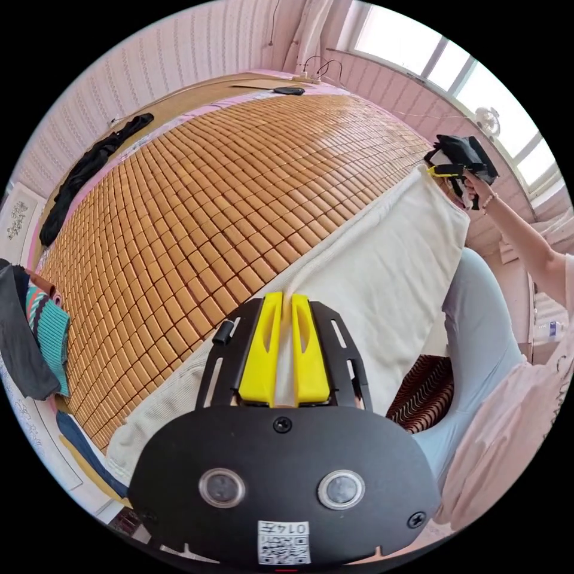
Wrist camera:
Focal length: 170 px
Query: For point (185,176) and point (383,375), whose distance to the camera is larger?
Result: Point (185,176)
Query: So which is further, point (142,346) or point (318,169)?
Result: Point (318,169)
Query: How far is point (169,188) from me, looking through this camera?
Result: 10.7 inches
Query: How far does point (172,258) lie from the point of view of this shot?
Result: 9.3 inches
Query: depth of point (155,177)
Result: 11.2 inches
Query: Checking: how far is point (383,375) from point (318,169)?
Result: 15.9 inches
